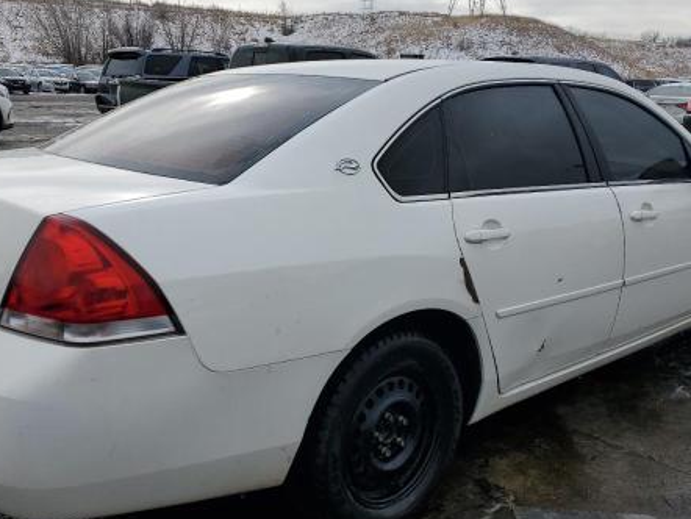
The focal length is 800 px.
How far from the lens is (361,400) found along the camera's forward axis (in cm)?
244

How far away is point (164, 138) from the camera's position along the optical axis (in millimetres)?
2761

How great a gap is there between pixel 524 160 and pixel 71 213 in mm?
1766

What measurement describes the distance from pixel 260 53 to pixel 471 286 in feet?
39.6

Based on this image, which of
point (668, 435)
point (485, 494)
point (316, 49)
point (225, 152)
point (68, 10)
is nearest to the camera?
point (225, 152)

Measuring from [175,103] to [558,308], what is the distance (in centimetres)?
168

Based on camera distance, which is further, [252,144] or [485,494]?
[485,494]

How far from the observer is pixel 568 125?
3.37 m

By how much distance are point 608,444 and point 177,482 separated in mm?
2032

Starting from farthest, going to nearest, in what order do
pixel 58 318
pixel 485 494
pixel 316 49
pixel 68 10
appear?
pixel 68 10
pixel 316 49
pixel 485 494
pixel 58 318

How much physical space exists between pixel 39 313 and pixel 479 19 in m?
58.3

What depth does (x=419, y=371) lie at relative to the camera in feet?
8.60

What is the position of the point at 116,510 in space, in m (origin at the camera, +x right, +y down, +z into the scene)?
(-0.59, 0.64, 2.05)

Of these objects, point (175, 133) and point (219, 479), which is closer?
point (219, 479)

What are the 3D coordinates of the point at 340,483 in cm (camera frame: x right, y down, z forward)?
(-2, 68, 243)

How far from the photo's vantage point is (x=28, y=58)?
6108cm

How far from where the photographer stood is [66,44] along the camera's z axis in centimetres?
6135

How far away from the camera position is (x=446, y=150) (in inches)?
110

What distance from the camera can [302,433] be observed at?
2.27 meters

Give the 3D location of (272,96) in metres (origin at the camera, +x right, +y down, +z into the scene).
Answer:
(-0.26, -0.59, 2.86)

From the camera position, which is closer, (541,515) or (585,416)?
(541,515)

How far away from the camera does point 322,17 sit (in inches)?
2724

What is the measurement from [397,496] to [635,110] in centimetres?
223
